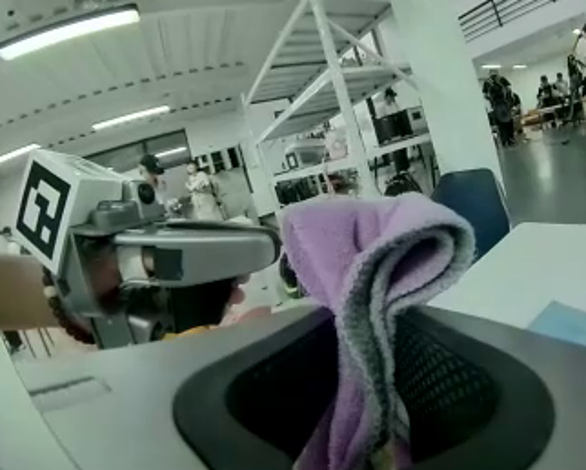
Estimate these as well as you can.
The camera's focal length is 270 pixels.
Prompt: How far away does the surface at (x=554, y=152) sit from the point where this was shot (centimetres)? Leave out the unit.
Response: 228.3

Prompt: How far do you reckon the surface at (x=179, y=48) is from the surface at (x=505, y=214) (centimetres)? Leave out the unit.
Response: 361.7

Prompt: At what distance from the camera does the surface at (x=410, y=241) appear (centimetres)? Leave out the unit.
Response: 9.1

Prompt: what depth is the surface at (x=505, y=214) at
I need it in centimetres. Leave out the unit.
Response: 87.2

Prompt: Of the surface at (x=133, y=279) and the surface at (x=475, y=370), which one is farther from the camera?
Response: surface at (x=133, y=279)

